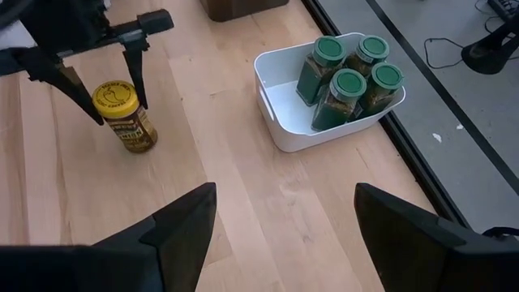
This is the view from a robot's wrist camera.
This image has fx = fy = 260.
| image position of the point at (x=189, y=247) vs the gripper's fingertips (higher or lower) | lower |
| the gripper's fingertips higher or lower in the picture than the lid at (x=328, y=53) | lower |
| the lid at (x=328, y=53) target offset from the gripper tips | right 8.1 centimetres, up 4.9 centimetres, forward 27.7 centimetres |
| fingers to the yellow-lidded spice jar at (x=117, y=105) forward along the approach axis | 19.7 centimetres |
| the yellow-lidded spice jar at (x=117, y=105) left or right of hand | left |
